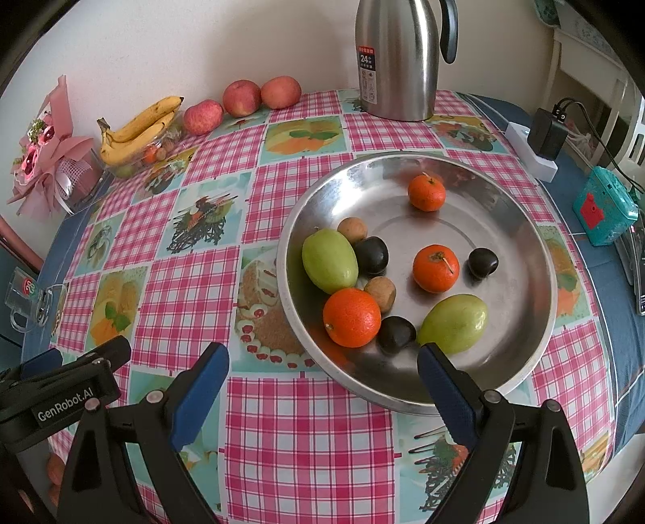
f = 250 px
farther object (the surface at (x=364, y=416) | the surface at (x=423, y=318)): The surface at (x=423, y=318).
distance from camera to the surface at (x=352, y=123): 30.9 centimetres.
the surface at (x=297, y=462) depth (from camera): 13.5 centimetres.
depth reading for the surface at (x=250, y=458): 14.0 centimetres.
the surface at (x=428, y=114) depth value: 30.0 centimetres.
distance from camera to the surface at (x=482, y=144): 26.2 centimetres.
